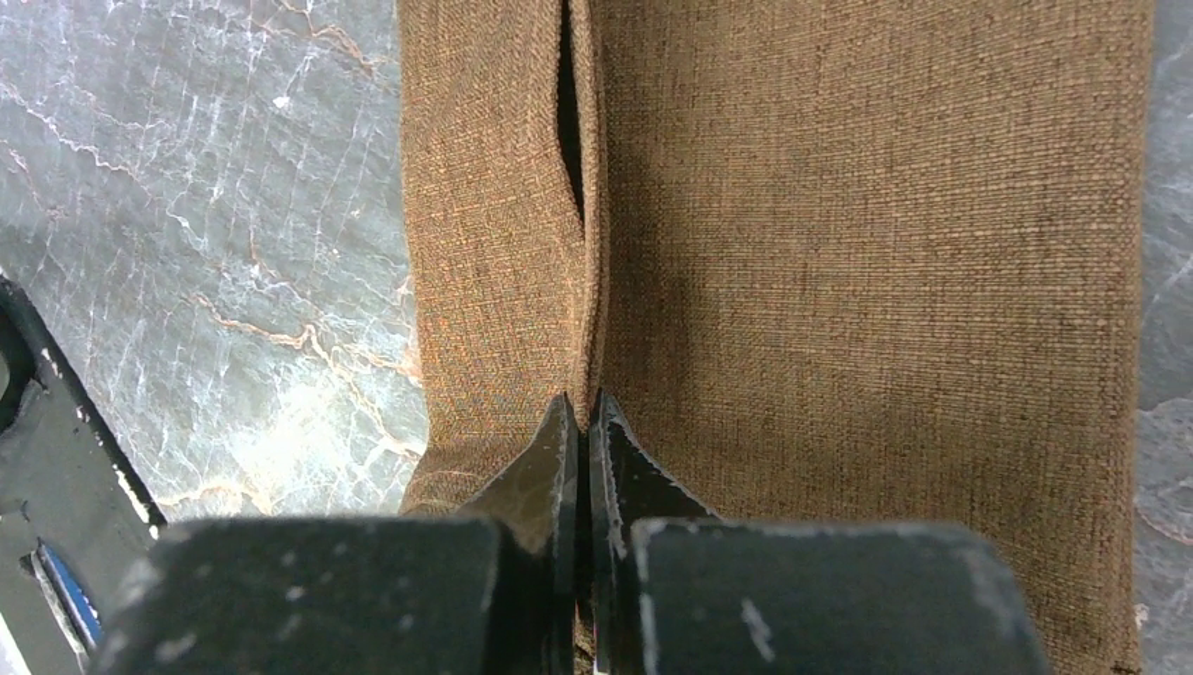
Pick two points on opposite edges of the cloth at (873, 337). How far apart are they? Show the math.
True span ≈ 15.9 cm
Endpoints: (419, 337), (1137, 337)
Span in pixels = 1137 − 419 = 718 px
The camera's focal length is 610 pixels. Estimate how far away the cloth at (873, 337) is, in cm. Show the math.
Distance from the camera = focal length × true span ÷ span in pixels = 610 × 15.9 ÷ 718 = 13.5 cm
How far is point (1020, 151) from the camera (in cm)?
11.7
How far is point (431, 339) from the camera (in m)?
0.166
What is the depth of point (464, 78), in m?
0.150
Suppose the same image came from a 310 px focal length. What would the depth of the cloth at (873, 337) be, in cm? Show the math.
Distance from the camera = focal length × true span ÷ span in pixels = 310 × 15.9 ÷ 718 = 6.9 cm
